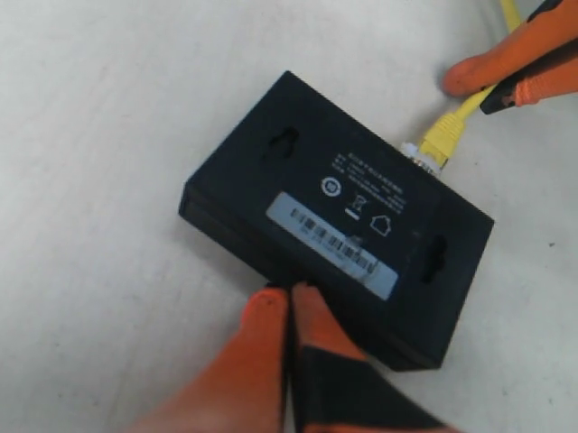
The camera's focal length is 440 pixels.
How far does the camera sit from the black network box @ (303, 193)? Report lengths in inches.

The camera is separated from the black network box @ (303, 193) by 4.8 inches.

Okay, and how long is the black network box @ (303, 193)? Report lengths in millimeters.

The actual length of the black network box @ (303, 193) is close to 79 millimeters.

